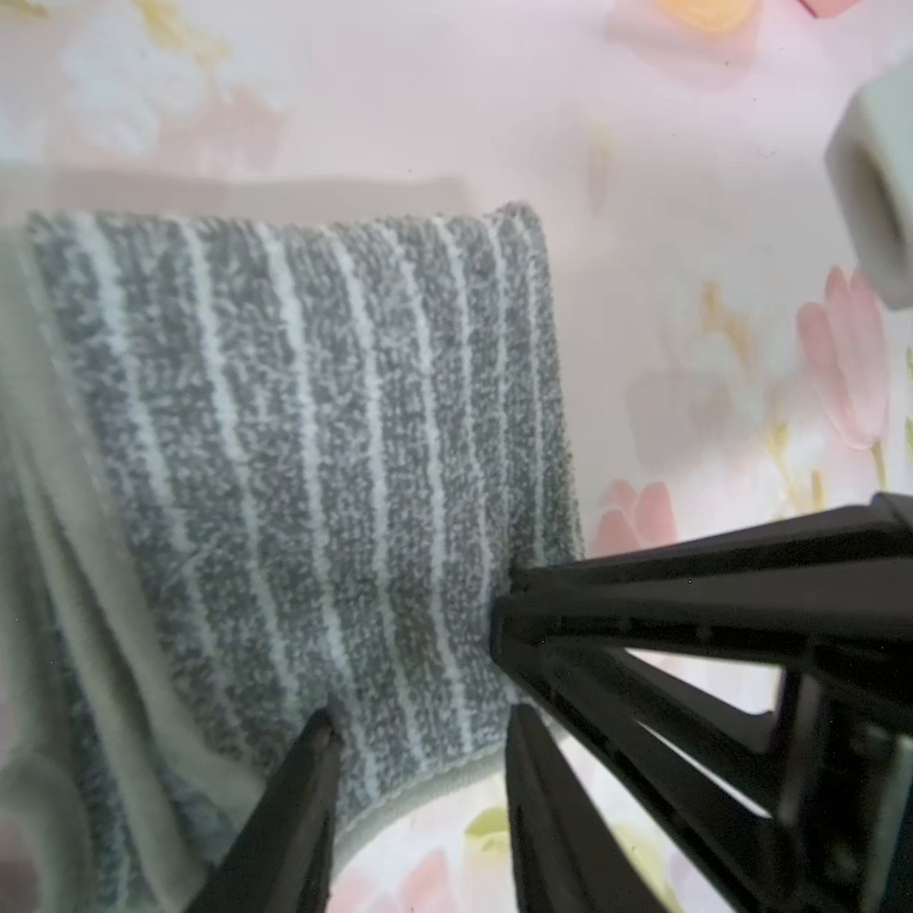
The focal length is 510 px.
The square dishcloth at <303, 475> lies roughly 5.2 cm from the fingertips.
